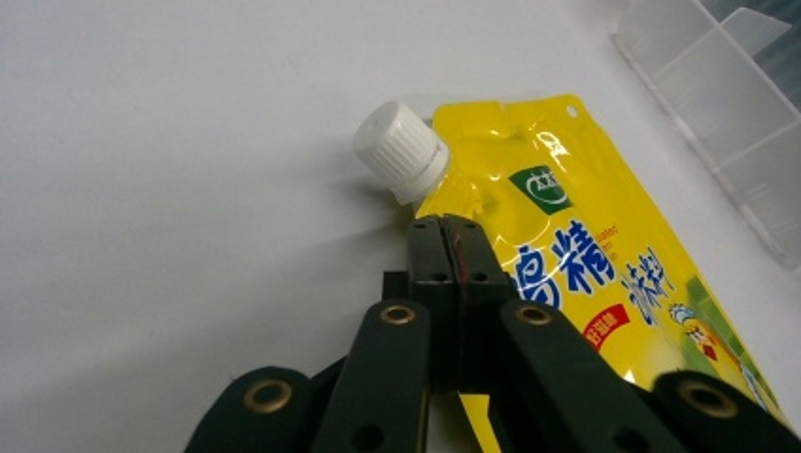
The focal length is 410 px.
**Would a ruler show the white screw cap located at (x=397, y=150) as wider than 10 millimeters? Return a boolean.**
True

